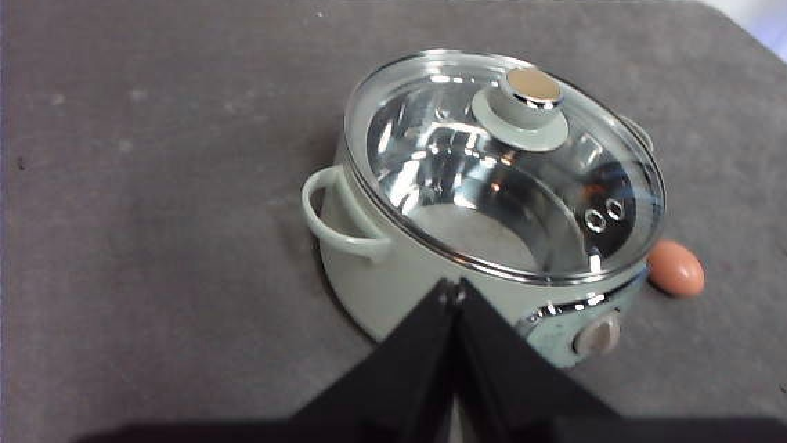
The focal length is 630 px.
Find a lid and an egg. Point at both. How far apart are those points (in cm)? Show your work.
Lid: at (490, 165), depth ~ 55.0 cm
Egg: at (678, 272), depth ~ 55.9 cm
Difference in the image plane ~ 19.2 cm
Depth difference = 55.9 - 55.0 = 0.9 cm
Distance = sqrt(difference in the image plane**2 + depth difference**2) = sqrt(19.2**2 + 0.9**2) = 19.2 cm
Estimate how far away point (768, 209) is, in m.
0.715
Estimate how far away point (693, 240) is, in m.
0.644
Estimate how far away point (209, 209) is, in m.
0.513
